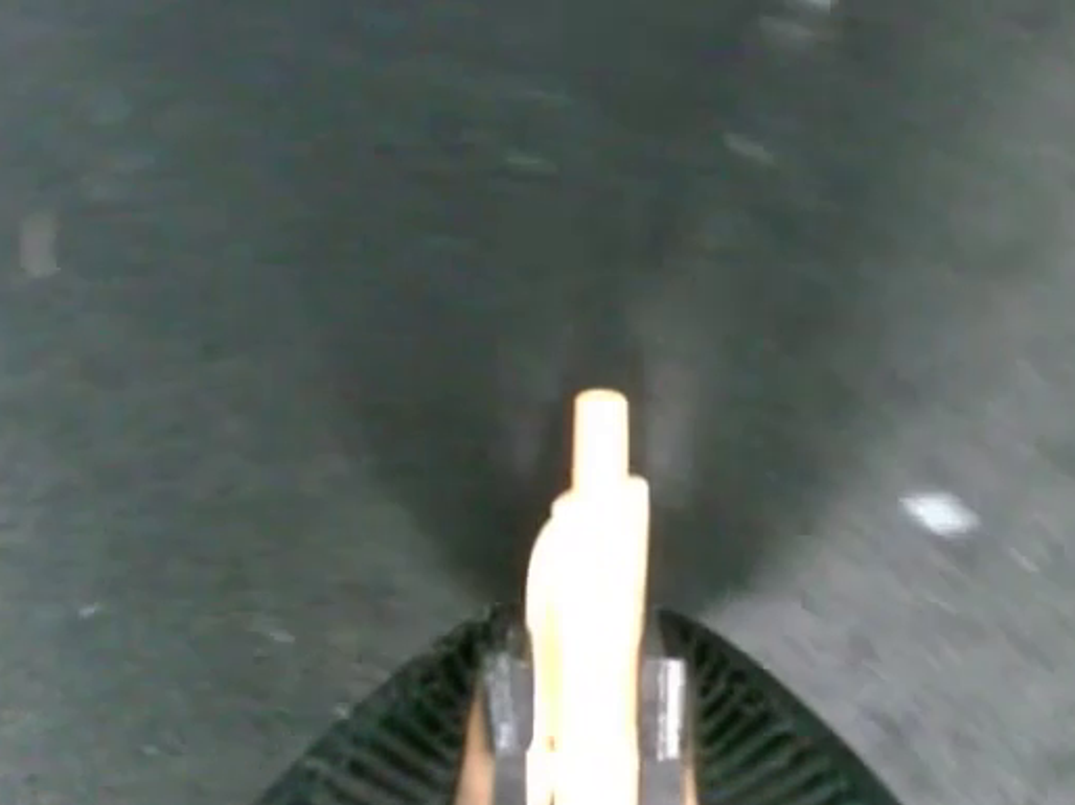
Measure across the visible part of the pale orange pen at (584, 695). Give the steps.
Physical span ≈ 1.4 cm
Endpoints: (535, 694), (639, 697)
Apparent span = sqrt((639 - 535)^2 + (697 - 694)^2) = 104 px
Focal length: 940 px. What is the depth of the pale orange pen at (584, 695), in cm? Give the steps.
Depth = focal length * physical span / apparent span = 940 * 1.4 / 104 = 12.7 cm
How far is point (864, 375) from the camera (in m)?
0.13
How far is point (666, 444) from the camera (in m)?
0.14
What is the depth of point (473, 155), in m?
0.12
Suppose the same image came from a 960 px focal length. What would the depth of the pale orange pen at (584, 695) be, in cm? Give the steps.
Depth = focal length * physical span / apparent span = 960 * 1.4 / 104 = 12.9 cm
